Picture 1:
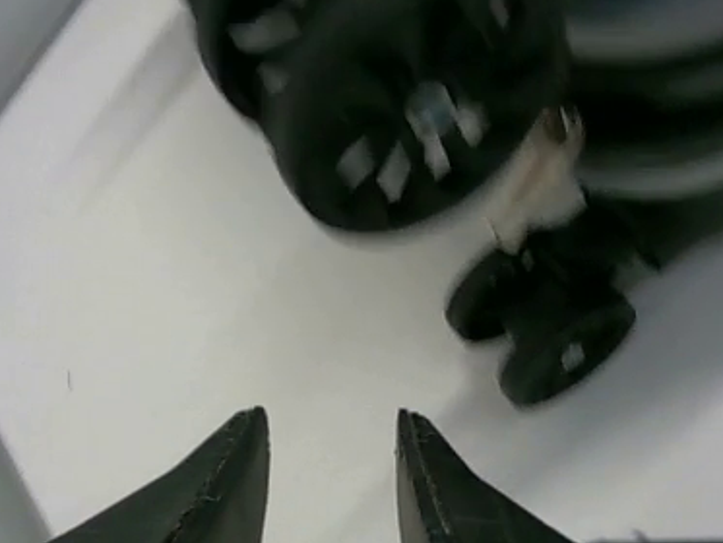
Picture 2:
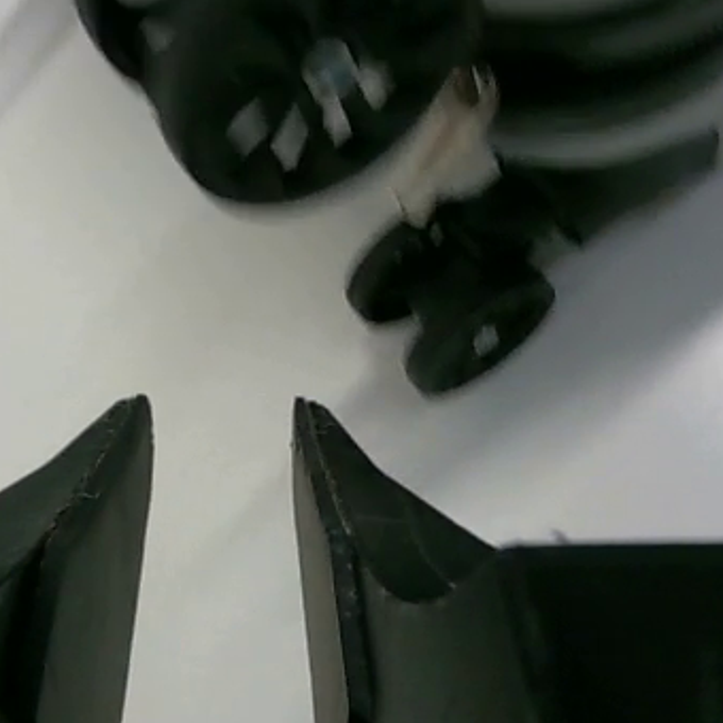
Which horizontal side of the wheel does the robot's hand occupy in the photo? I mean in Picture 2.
Left.
